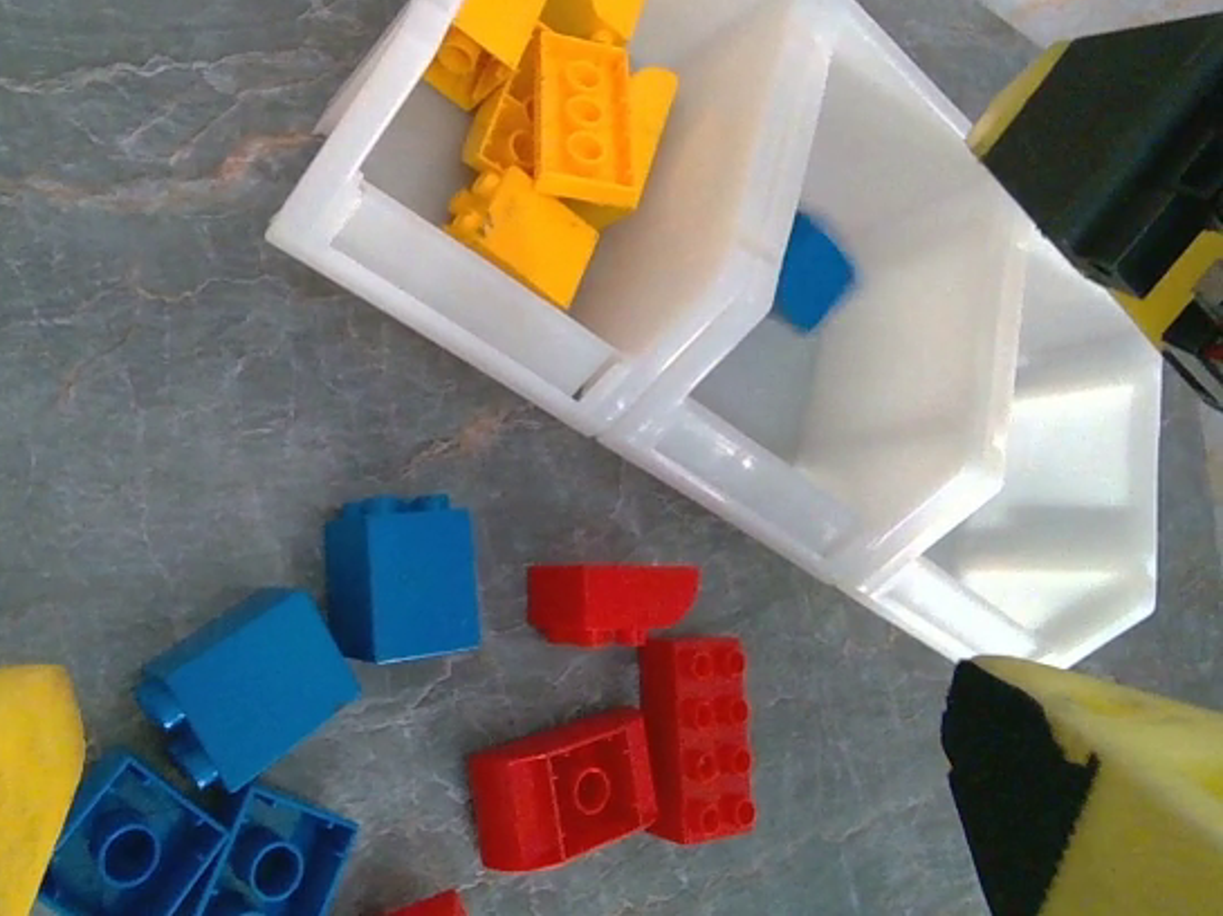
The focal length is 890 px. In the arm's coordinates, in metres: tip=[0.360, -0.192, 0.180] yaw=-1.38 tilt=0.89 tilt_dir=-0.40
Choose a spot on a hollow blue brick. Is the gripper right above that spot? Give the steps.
Hollow blue brick: pixel (133, 849)
Going straight down, the gripper lands at: (169, 653)
Gap right in the picture ≈ -0.003 m
Gap up in the picture ≈ -0.043 m
Picture right, in the arm's axes = (cos(yaw), sin(yaw)) = (cos(-1.38), sin(-1.38)) = (0.190, -0.982)
Picture up, in the arm's axes = (-sin(yaw), cos(yaw)) = (0.982, 0.190)
Move = gap right · picture right + gap up · picture up = -0.003 · (0.190, -0.982) + (-0.043) · (0.982, 0.190) = (-0.043, -0.005) m
Goal = tip + move = (0.360, -0.192) + (-0.043, -0.005) = (0.317, -0.197) m
Length of the move = √((-0.043)² + (-0.005)²) = 0.043 m
Lined up (within 0.02 m)? 0.043 ≥ 0.02, so no
